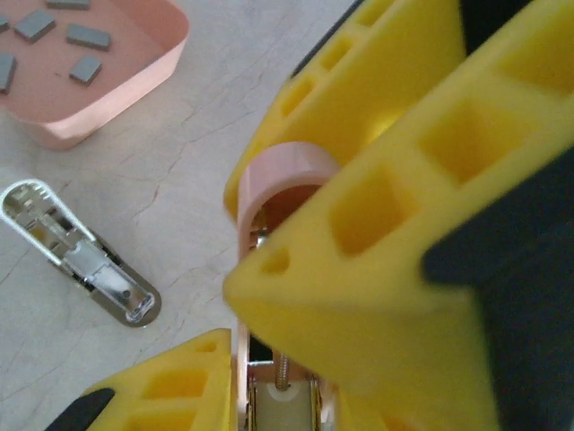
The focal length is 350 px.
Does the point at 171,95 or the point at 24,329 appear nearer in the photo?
the point at 24,329

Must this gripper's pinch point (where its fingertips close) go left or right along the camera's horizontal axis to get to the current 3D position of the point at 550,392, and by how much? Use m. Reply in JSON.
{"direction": "right", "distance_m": 0.024}

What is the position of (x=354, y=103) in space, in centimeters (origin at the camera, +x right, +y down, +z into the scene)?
(1.4, -2.2, 6.9)

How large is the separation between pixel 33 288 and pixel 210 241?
0.347ft

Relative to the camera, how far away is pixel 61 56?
24.2 centimetres

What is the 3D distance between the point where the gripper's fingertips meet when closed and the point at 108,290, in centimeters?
14.6

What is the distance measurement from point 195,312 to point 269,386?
0.528 feet

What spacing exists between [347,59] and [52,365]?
21.8 cm

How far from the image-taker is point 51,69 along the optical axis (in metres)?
0.24

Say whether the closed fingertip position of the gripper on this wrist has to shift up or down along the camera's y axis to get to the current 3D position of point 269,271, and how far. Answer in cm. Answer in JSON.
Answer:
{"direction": "up", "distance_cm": 2.8}

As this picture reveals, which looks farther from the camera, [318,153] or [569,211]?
[318,153]

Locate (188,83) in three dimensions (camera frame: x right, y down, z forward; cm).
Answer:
(-7.3, -10.5, 27.6)

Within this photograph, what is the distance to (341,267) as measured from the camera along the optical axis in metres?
0.04

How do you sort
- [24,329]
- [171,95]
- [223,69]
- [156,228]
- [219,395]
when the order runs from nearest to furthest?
[219,395] → [24,329] → [156,228] → [171,95] → [223,69]

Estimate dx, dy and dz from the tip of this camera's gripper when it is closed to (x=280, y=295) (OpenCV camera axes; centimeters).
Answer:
(-0.1, -2.5, -5.0)

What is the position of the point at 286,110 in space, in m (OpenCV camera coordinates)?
(0.001, -0.024, 0.079)

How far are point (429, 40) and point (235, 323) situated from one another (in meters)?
0.21

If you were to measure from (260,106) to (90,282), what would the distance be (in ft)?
0.61

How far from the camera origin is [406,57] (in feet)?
0.22

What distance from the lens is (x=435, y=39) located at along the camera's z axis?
0.217 ft

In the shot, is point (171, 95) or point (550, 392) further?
point (171, 95)

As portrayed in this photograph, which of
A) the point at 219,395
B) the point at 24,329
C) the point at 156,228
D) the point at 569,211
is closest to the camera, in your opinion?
the point at 569,211

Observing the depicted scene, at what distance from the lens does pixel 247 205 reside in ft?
0.21

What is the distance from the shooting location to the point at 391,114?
0.236 ft

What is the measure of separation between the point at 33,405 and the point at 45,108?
0.583 ft

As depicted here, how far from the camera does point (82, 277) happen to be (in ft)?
0.63

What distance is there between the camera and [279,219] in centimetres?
7.1
